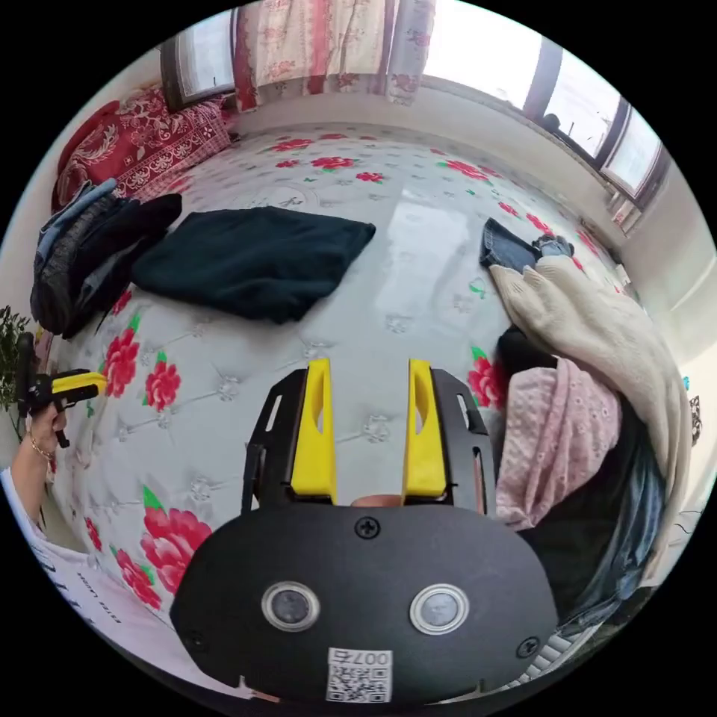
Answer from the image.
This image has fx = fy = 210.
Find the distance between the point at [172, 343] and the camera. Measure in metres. I'd estimate 0.230 m.
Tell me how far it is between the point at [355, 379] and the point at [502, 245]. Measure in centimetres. I get 41.9 cm.
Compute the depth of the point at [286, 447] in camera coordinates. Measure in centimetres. The point at [286, 447] sits about 7.1 cm away.
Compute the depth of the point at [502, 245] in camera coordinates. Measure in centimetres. It's 33.7 cm away.
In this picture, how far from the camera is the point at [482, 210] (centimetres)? The depth is 39.3 cm.
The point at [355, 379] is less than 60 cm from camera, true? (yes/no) Yes
